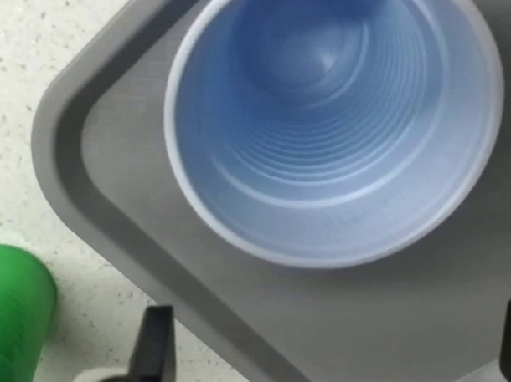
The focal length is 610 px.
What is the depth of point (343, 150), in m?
0.242
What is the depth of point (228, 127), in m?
0.229
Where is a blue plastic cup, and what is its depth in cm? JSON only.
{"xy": [332, 117], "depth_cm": 26.9}
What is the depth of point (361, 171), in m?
0.223
